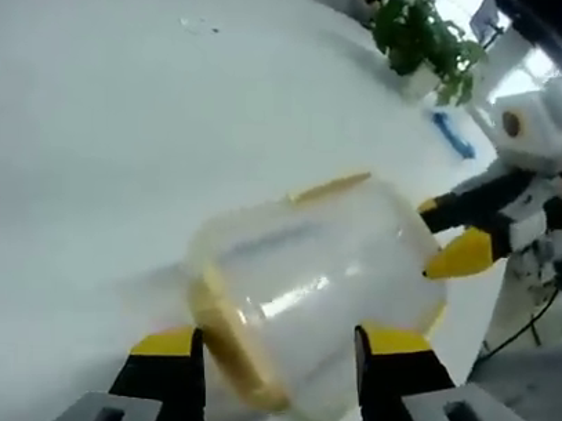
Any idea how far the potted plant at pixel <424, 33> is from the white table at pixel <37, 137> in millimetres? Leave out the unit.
781

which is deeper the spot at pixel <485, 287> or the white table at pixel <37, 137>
spot at pixel <485, 287>

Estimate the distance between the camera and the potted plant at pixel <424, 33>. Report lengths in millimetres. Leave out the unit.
567

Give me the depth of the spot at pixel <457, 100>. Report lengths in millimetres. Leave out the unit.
755

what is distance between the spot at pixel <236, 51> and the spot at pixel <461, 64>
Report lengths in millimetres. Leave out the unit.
634

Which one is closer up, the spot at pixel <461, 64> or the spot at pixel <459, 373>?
spot at pixel <459, 373>

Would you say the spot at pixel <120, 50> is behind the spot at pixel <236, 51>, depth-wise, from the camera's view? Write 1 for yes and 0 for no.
0

